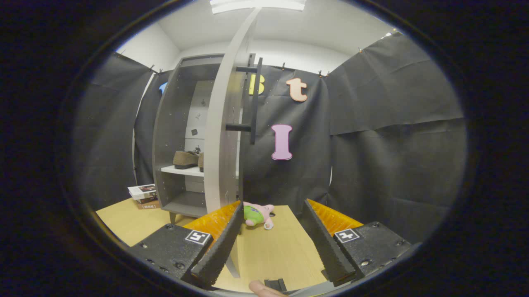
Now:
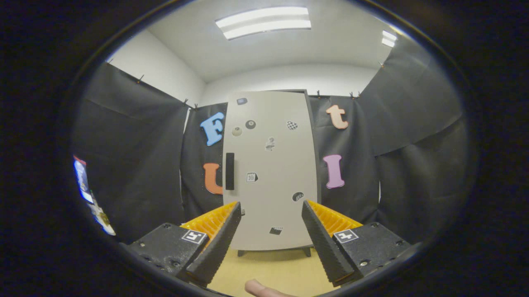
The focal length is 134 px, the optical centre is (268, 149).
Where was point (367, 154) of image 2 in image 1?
[321, 131]
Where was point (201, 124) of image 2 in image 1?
[160, 87]
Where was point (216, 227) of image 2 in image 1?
on the gripper
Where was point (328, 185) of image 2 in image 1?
[273, 156]
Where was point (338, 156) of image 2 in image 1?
[288, 127]
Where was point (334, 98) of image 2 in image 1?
[299, 72]
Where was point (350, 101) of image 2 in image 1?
[316, 78]
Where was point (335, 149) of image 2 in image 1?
[287, 120]
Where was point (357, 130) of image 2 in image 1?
[316, 106]
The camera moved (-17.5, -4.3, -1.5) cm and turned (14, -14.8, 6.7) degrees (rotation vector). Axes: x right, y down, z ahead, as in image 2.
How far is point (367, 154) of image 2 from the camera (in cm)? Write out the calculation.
Match in image 1: (321, 131)
Lens distortion: too large to triangulate
Depth by eye ≈ 92.4 cm
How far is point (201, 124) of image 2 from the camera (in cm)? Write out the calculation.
Match in image 1: (160, 87)
Lens distortion: too large to triangulate
Depth by eye ≈ 118.9 cm
